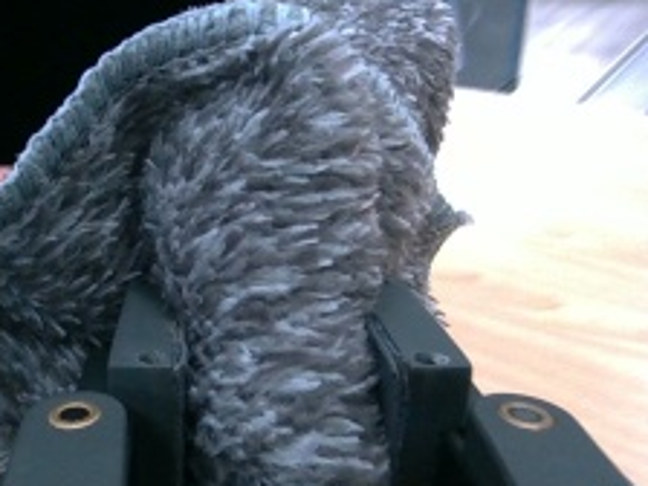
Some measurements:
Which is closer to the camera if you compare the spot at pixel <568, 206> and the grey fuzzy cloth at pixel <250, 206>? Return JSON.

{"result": "grey fuzzy cloth at pixel <250, 206>"}

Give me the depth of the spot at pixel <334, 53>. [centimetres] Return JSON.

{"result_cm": 8.3}

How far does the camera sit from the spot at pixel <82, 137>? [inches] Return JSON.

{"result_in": 3.2}

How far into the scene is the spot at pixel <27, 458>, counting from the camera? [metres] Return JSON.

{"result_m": 0.057}

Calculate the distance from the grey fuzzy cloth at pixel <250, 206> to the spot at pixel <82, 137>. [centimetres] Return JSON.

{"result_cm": 2.5}

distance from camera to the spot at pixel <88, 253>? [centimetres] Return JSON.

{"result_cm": 8.6}

